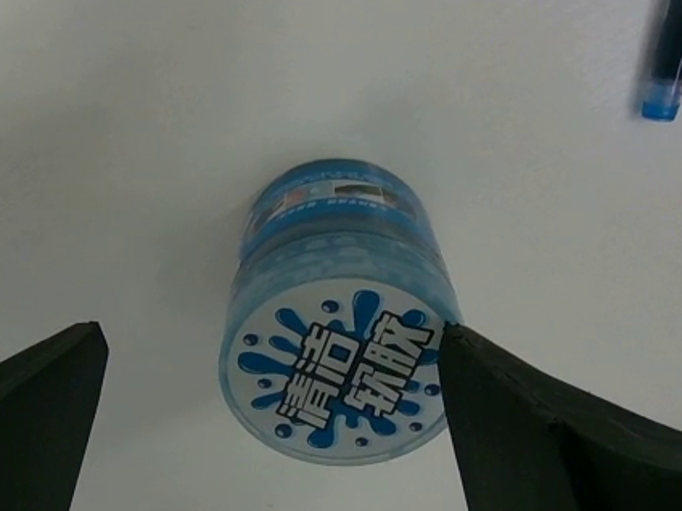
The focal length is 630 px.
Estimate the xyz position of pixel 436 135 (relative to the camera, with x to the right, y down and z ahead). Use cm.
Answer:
(3.0, -3.7, 20.0)

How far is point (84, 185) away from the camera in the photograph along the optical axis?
203mm

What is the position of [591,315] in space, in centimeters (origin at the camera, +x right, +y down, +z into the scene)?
(9.0, 2.2, 23.5)

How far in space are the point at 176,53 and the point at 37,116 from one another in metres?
0.050

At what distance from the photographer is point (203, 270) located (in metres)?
0.221

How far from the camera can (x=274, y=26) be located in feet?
0.598

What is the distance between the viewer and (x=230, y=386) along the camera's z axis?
159mm

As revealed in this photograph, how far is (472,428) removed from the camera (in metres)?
0.126

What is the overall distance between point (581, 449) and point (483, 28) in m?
0.138

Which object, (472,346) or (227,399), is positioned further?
(227,399)

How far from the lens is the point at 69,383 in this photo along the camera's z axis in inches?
4.97

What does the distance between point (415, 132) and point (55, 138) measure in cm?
11.5

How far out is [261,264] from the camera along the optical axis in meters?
0.161

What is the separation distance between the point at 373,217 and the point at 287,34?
61 millimetres

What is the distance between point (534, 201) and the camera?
21.2 centimetres

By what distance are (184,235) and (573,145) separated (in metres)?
0.130

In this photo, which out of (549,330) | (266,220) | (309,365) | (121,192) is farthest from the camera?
(549,330)

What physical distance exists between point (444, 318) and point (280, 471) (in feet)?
0.496

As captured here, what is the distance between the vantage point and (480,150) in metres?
0.203

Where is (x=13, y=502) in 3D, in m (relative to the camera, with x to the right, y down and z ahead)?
(-0.054, 0.041, 0.100)

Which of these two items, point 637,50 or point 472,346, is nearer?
point 472,346

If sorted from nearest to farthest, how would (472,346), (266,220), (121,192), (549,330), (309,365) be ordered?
(472,346), (309,365), (266,220), (121,192), (549,330)

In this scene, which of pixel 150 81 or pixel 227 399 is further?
pixel 150 81
